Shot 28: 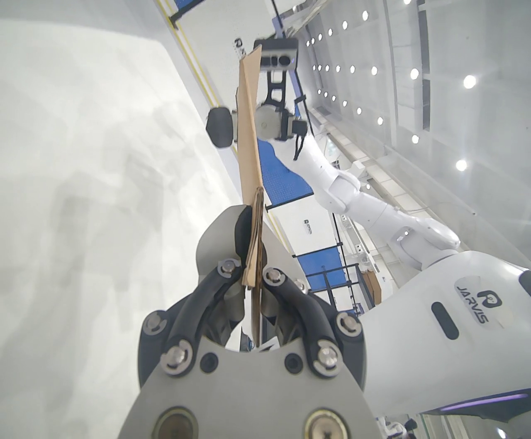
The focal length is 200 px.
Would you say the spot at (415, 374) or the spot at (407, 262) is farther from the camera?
the spot at (407, 262)

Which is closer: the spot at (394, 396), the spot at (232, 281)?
the spot at (232, 281)

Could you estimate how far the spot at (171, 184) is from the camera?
about 36.4 cm

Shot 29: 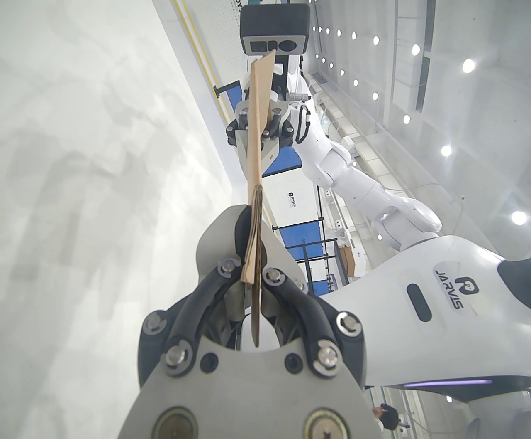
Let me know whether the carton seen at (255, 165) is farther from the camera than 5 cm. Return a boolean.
true

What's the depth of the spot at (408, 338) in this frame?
about 33.0 cm

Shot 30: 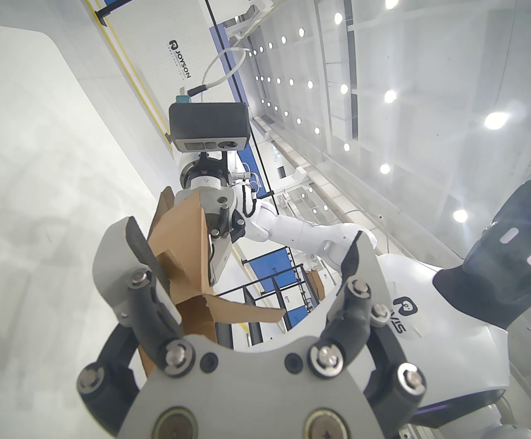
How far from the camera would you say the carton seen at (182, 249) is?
about 16.8 cm

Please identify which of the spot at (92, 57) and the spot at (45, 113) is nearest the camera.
the spot at (45, 113)

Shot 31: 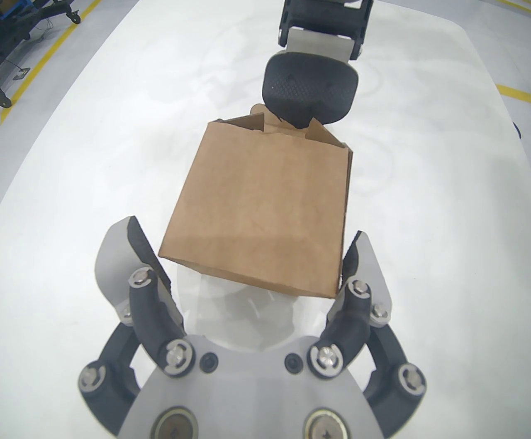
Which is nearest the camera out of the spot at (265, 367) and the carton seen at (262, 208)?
the spot at (265, 367)

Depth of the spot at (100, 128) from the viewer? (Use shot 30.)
about 45.5 cm

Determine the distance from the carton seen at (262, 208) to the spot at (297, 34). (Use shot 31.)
about 10.5 cm

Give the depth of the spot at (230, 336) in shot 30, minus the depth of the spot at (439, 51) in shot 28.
-92.0 cm

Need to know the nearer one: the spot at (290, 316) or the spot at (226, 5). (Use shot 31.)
the spot at (290, 316)

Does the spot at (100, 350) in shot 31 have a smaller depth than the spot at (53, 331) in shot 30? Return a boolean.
true

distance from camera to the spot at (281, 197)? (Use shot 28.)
about 359.2 cm

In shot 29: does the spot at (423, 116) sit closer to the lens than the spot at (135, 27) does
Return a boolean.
false

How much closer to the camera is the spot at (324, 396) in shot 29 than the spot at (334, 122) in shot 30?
505.3 cm

